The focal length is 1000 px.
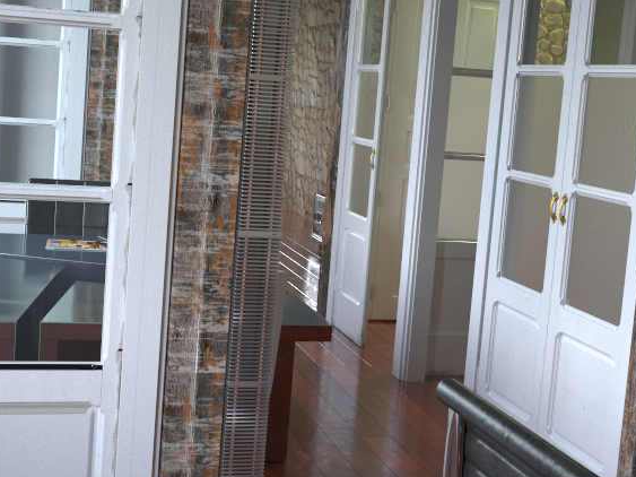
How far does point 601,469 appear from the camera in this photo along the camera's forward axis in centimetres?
357

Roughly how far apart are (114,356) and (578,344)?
6.15 ft

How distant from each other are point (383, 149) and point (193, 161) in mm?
3901

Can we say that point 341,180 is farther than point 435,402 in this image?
Yes

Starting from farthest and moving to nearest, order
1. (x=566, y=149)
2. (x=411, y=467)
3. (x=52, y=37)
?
(x=411, y=467), (x=566, y=149), (x=52, y=37)

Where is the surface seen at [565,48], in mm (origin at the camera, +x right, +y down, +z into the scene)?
(934, -723, 3830)

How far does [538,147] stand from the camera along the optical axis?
13.2ft

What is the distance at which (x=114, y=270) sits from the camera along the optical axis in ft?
8.23

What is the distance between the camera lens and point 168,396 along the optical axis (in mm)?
2583

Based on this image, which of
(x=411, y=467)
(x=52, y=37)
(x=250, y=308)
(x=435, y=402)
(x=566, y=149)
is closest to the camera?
(x=52, y=37)

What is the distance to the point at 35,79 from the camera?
2386 millimetres

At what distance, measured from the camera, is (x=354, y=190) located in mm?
6032

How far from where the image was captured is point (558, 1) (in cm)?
388

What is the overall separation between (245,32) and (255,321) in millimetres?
740

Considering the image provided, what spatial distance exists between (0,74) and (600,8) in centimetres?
222

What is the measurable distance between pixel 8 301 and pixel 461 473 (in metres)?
1.30

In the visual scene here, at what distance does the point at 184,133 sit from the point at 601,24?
1.82 metres

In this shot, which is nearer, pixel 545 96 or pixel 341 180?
pixel 545 96

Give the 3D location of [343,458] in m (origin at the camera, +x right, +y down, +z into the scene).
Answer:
(0.10, 0.88, 4.09)

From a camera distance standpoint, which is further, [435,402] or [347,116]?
[347,116]

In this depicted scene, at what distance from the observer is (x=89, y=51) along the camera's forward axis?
2.41m

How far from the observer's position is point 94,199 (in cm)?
247

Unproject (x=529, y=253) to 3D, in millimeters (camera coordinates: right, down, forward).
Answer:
(836, 57, 4062)
